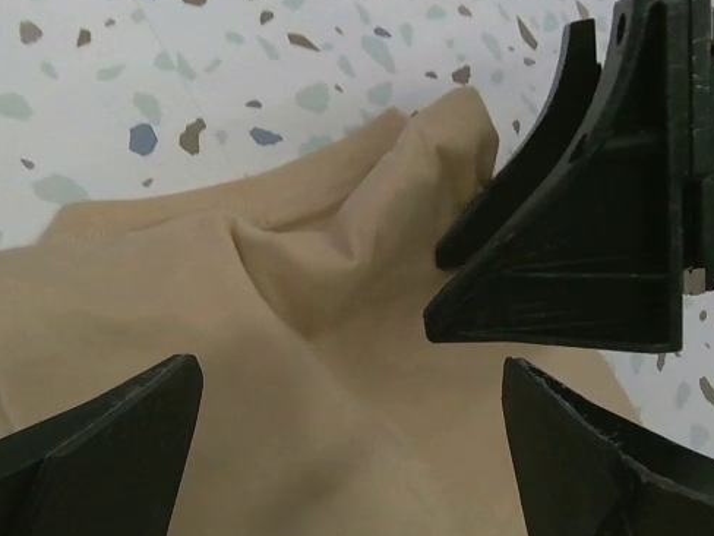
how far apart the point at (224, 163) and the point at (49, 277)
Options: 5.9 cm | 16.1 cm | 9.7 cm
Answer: 9.7 cm
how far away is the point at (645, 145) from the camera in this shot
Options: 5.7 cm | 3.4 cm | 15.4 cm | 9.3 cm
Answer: 15.4 cm
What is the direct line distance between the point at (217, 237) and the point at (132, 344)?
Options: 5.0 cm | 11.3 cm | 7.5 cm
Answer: 5.0 cm
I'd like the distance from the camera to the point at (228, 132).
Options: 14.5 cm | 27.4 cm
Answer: 27.4 cm
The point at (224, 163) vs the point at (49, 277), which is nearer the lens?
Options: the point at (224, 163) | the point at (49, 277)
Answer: the point at (49, 277)
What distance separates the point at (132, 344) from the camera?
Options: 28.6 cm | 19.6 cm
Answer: 19.6 cm
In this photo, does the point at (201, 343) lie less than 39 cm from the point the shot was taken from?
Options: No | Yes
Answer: Yes
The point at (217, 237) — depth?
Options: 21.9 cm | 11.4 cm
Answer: 21.9 cm
